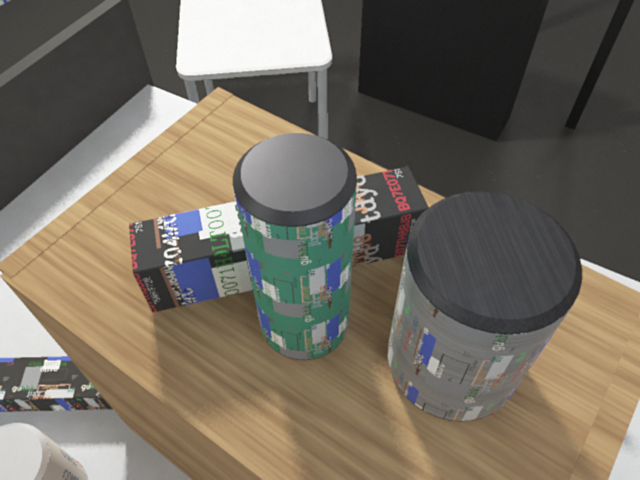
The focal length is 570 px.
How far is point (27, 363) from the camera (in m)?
0.619
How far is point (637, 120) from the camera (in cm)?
211.6
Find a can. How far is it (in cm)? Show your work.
Position in the image: (478, 301)
Opposite edges: (405, 257), (541, 350)
Size in the image = √((541 − 405)² + (350 − 257)²) = 165 px
Physical size ≈ 7.2 cm
Distance from the camera = focal length × physical size ÷ size in the image = 570 × 7.2 ÷ 165 = 24.9 cm
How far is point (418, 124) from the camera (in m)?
2.118
